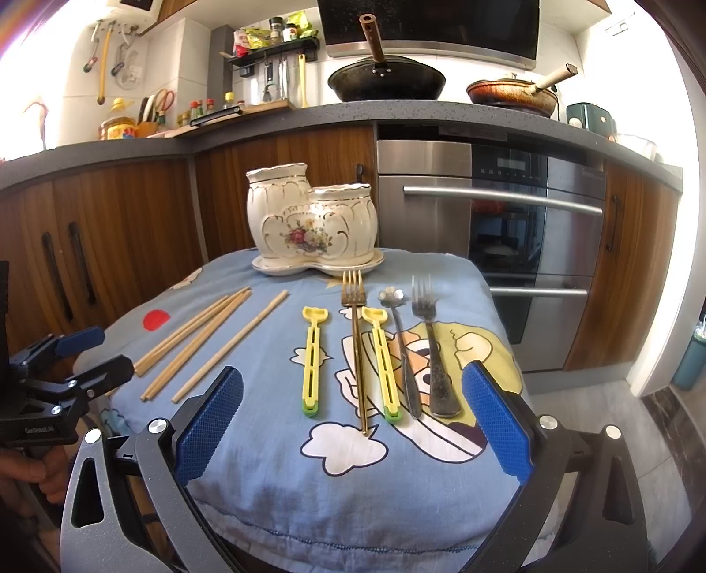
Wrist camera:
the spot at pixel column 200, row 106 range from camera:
752 mm
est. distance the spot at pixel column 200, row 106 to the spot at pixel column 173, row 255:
687 mm
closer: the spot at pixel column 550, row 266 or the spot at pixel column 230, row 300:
The spot at pixel column 230, row 300
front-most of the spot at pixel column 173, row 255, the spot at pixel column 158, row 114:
The spot at pixel column 173, row 255
